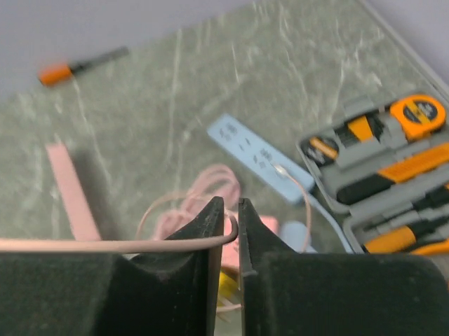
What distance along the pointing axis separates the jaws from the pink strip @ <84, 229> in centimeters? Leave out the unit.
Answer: 10.9
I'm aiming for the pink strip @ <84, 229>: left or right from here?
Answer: left
